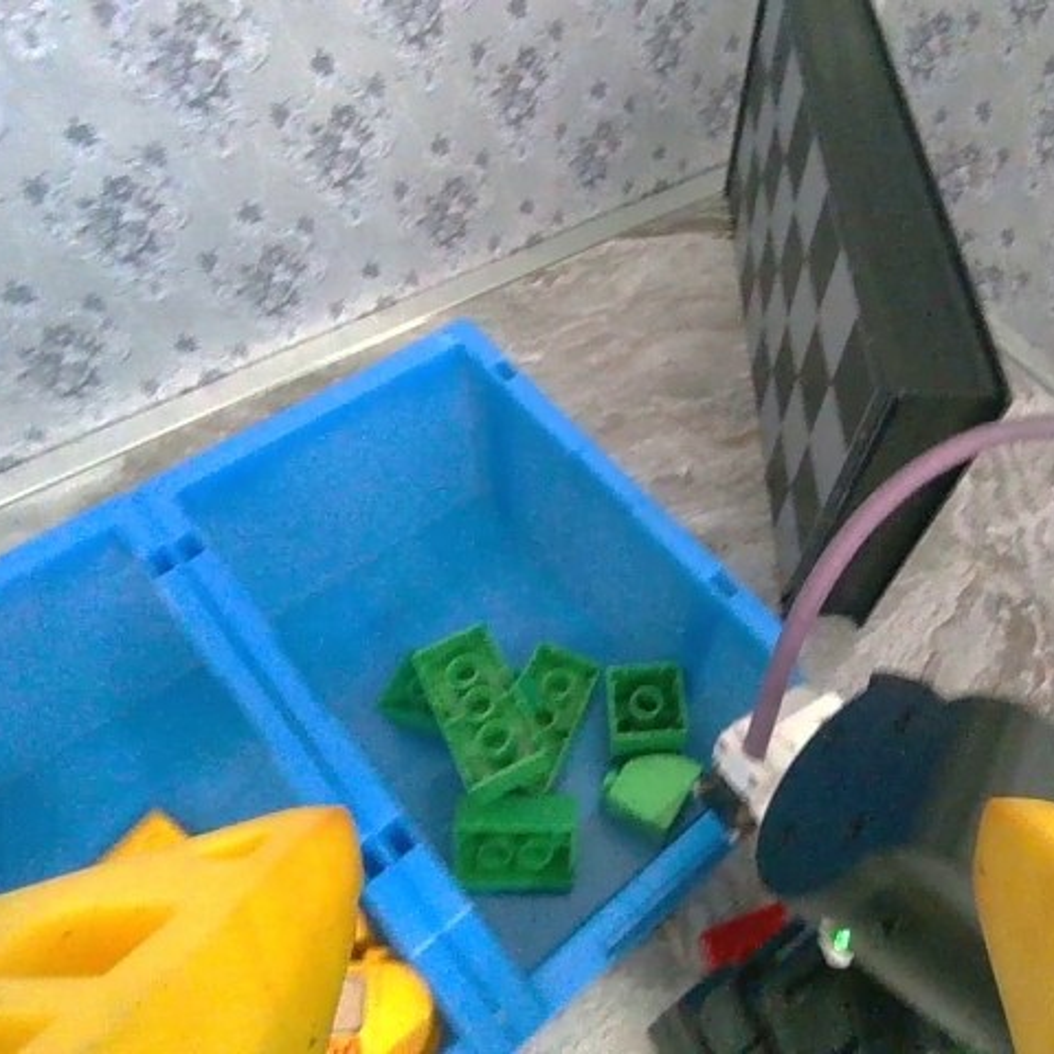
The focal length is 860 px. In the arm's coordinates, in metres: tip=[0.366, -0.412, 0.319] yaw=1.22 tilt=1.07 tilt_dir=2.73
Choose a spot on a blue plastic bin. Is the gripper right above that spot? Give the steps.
Blue plastic bin: pixel (380, 552)
Where the gripper would land: below the picture
Gap right in the picture ≈ -0.112 m
Gap up in the picture ≈ 0.217 m
Picture right, in the arm's axes = (cos(yaw), sin(yaw)) = (cos(1.22), sin(1.22)) = (0.344, 0.939)
Picture up, in the arm's axes = (-sin(yaw), cos(yaw)) = (-0.939, 0.344)
Move = gap right × picture right + gap up × picture up = -0.112 × (0.344, 0.939) + 0.217 × (-0.939, 0.344) = (-0.242, -0.031) m
Goal = tip + move = (0.366, -0.412) + (-0.242, -0.031) = (0.124, -0.443) m
Length of the move = √((-0.242)² + (-0.031)²) = 0.244 m
Lined up (within 0.02 m)? 0.244 ≥ 0.02, so no
